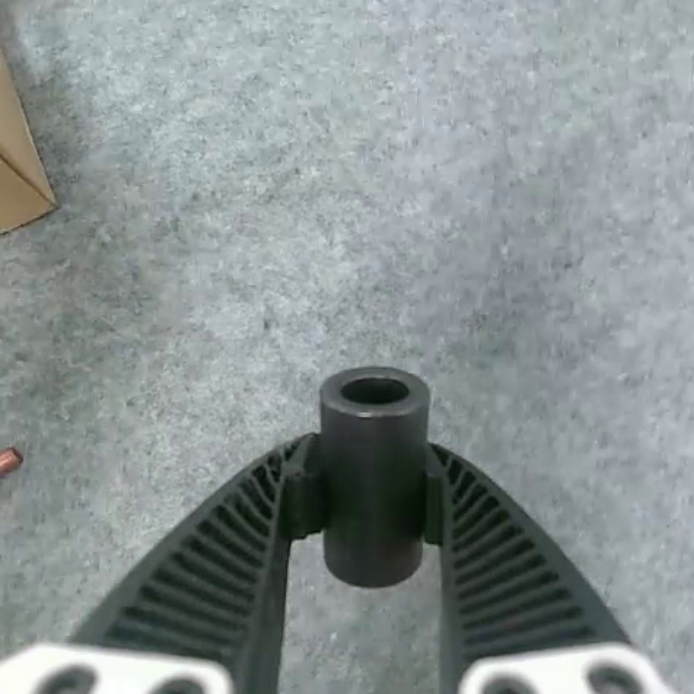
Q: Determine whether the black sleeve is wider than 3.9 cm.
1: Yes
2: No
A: 2
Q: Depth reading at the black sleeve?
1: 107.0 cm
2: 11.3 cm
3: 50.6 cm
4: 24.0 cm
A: 2
